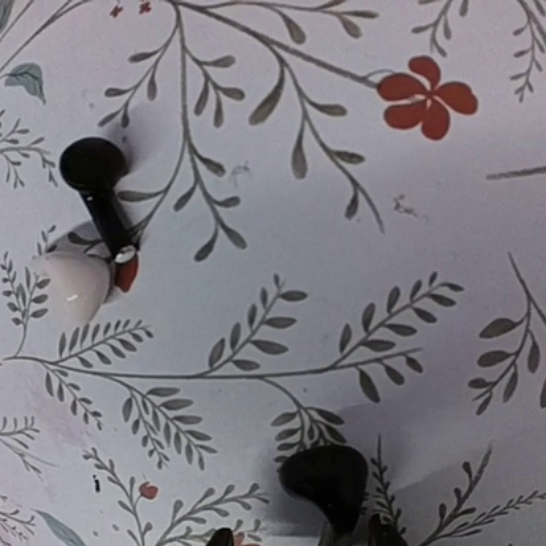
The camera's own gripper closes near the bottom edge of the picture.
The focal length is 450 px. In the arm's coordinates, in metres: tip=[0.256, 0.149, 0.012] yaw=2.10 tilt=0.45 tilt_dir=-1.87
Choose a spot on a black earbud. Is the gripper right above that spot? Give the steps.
Black earbud: pixel (327, 476)
Spot straight below the gripper: (312, 529)
Error right in the picture ≈ 0.005 m
Error up in the picture ≈ 0.018 m
Picture right, in the arm's axes = (cos(yaw), sin(yaw)) = (cos(2.10), sin(2.10)) = (-0.505, 0.863)
Picture up, in the arm's axes = (-sin(yaw), cos(yaw)) = (-0.863, -0.505)
Move = error right * picture right + error up * picture up = 0.005 * (-0.505, 0.863) + 0.018 * (-0.863, -0.505) = (-0.018, -0.005) m
Goal = tip + move = (0.256, 0.149) + (-0.018, -0.005) = (0.238, 0.144) m
Distance to move = sqrt((-0.018)^2 + (-0.005)^2) = 0.019 m
Lined up (within 0.02 m)? 0.019 < 0.02, so yes
